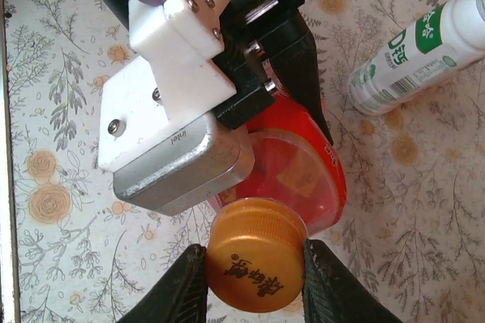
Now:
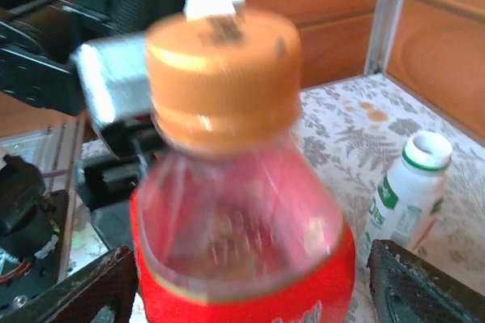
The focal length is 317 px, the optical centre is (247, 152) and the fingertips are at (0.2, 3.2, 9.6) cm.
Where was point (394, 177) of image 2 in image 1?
[453, 18]
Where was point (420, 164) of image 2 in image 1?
out of view
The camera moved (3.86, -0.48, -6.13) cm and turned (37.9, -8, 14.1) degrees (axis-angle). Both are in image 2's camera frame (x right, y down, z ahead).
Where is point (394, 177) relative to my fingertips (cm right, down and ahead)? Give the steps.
Same point in image 1: (453, 18)
Lens distortion: small
With the camera's turn undone = (453, 18) rotated by (-37.9, 8, -14.1) degrees = (483, 181)
Disparity in x = 483 - 394 = 89 px
Pixels from centre = 483 - 247 = 236 px
Depth = (focal length * move right - pixels from centre * move ahead) / disparity = (317 * 3.86 - 236 * (-6.13)) / 89 = (1223.62 - (-1446.68)) / 89 = 2670.3 / 89 = 30.0 cm
Right of the camera ~ 14.1 cm
Down from the camera ~ 2.4 cm
From the fingertips = (right, down, depth) - fingertips = (14.1, 2.4, 30.0) - (0.2, 3.2, 9.6) = (13.9, -0.8, 20.4) cm
Between the fingers? no
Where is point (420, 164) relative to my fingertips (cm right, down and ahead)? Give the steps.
Same point in image 1: out of view, so can't triangulate
Estimated depth ~ 27.8 cm
Right of the camera ~ 15.4 cm
Down from the camera ~ 1.1 cm
From the fingertips = (right, down, depth) - fingertips = (15.4, 1.1, 27.8) - (0.2, 3.2, 9.6) = (15.2, -2.1, 18.2) cm
Between the fingers? no
